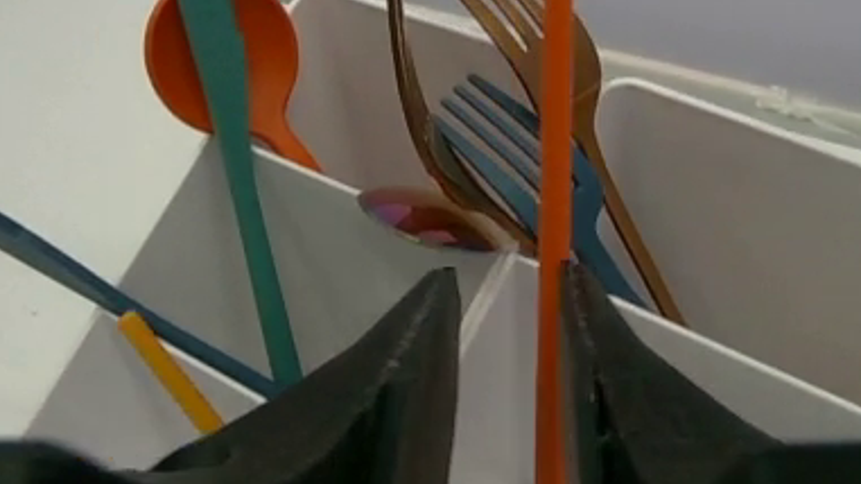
* **measured fingertip distance to the teal knife located at (229, 132) (millimetres):** 119
* **the orange spoon located at (270, 55) lateral offset from jaws (millimetres; count left as positive):** 68
* **left/right shift for the blue fork located at (505, 141) (millimetres; positive means left):** 2
* **depth at the blue fork located at (505, 141) (millimetres):** 208
* **range to the short yellow-orange stick located at (168, 372) from gripper tips (millimetres):** 111
